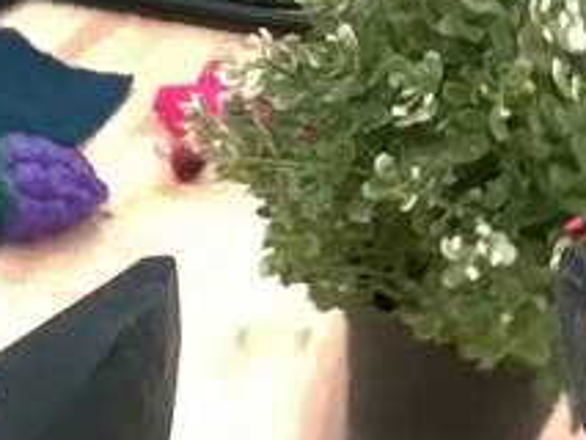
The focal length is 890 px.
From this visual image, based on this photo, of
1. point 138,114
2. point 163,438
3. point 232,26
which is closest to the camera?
point 163,438

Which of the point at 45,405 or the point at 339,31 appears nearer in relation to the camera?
the point at 45,405

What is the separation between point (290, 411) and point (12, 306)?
0.125 m

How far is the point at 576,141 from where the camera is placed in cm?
20.5

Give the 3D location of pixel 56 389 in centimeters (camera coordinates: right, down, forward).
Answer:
(-1.9, 1.3, 7.1)

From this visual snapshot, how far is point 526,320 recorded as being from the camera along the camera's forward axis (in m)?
0.216

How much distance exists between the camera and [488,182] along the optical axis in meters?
0.222

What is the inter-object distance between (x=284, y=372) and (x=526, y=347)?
15.8 centimetres

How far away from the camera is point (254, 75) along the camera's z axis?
24.3 cm

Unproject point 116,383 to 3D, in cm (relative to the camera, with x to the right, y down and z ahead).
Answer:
(-1.6, 1.4, 8.0)

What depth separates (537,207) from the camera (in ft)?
0.746

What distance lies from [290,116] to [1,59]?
0.385 meters

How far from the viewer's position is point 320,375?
14.37 inches

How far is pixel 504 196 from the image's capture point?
22.2 centimetres

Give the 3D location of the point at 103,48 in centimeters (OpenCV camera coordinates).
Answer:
(-14.9, -13.5, 68.6)

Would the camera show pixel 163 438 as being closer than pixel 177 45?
Yes

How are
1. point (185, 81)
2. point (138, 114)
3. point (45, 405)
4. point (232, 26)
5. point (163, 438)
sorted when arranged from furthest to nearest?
point (232, 26) > point (185, 81) > point (138, 114) > point (163, 438) > point (45, 405)

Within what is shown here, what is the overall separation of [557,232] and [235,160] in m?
0.084

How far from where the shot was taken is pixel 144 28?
0.744 meters

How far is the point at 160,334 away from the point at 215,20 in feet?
2.320

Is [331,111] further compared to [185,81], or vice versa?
[185,81]

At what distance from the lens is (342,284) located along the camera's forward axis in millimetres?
238
